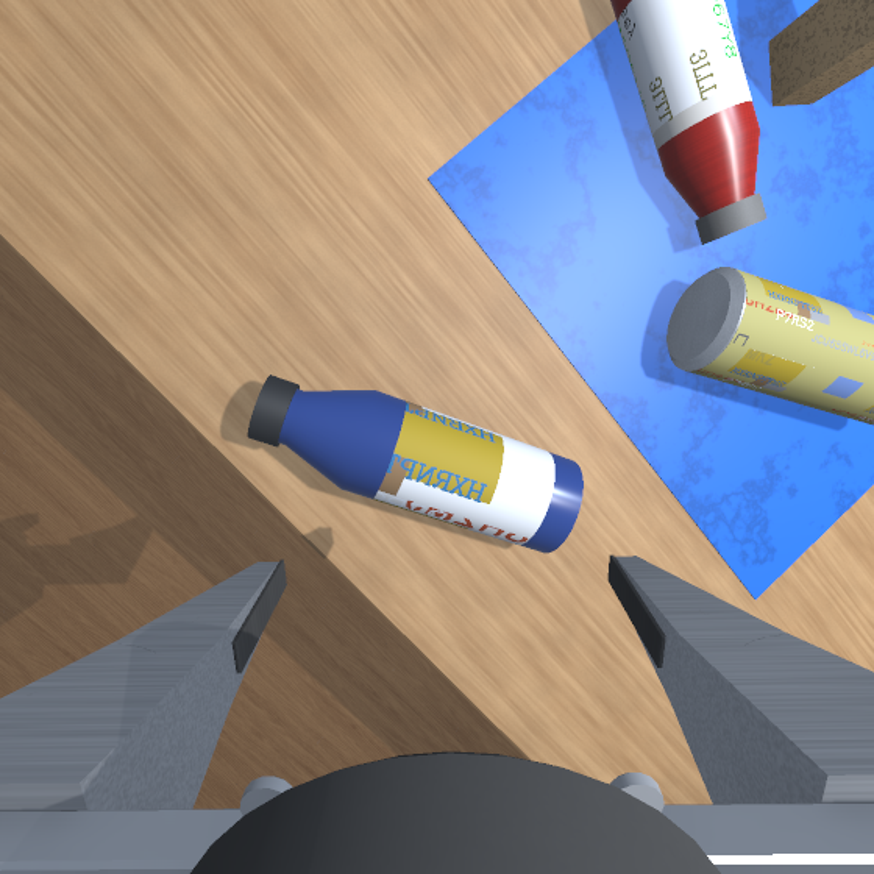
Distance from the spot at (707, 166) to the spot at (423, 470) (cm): 19.8cm
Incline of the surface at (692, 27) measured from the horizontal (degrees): 22 deg
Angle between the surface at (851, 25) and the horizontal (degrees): 90 deg
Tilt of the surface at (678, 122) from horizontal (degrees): 65 deg
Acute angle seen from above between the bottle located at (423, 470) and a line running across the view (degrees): 20 deg
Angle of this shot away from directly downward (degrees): 11 deg
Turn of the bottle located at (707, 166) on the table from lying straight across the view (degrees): 68 deg
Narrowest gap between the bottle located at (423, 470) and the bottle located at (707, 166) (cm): 13.1cm
